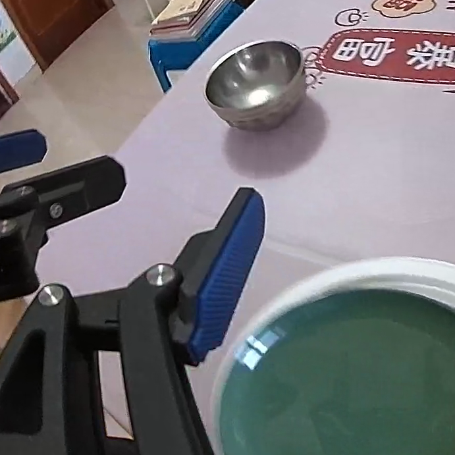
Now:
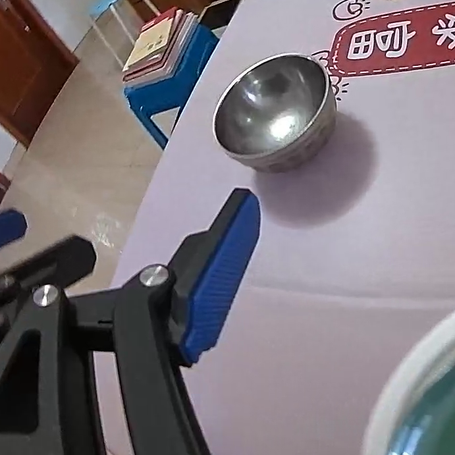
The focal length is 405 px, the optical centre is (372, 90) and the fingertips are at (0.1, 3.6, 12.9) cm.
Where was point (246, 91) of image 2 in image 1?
[239, 62]
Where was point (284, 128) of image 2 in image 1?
[260, 98]
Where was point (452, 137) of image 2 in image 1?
[388, 139]
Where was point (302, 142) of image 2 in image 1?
[266, 110]
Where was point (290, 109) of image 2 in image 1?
[270, 85]
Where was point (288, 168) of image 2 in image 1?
[252, 129]
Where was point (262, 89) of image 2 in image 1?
[252, 63]
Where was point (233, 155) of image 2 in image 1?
[213, 107]
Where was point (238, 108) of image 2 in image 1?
[229, 74]
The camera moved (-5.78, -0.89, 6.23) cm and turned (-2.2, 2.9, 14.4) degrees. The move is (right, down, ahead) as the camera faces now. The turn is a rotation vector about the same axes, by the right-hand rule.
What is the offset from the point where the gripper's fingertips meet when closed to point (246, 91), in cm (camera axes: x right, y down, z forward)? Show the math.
In image 1: (239, 62)
Lens distortion: too large to triangulate
Depth by eye ≈ 35.3 cm
Right of the camera ≈ -11.3 cm
Down from the camera ≈ 0.1 cm
Offset = (right, down, depth) − fingertips = (-11.3, 0.1, 35.3) − (0.1, 3.6, 12.9) = (-11.4, -3.5, 22.4) cm
Is that point where the fingertips would close? no
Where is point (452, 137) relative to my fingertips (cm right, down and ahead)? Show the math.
In image 1: (388, 139)
Lens distortion: small
Corrected for the turn = (388, 139) rotated by (2.2, -2.9, -14.4) degrees = (377, 120)
Disparity in x = 377 − 452 = -75 px
Pixels from centre = 377 − 372 = 5 px
Depth = (focal length × move right − pixels from centre × move ahead) ÷ disparity = (405 × (-5.78) − 5 × 6.23) ÷ (-75) = (-2340.9 − 31.15) ÷ (-75) = -2372.05 ÷ (-75) = 31.6 cm
Right of the camera = (x − centre x) × depth ÷ focal length = (452 − 372) × 31.6 ÷ 405 = 6.2 cm
Down from the camera = (y − centre y) × depth ÷ focal length = (137 − 90) × 31.6 ÷ 405 = 3.7 cm
Offset = (right, down, depth) − fingertips = (6.2, 3.7, 31.6) − (0.1, 3.6, 12.9) = (6.1, 0.1, 18.7) cm
Is that point where the fingertips would close? no
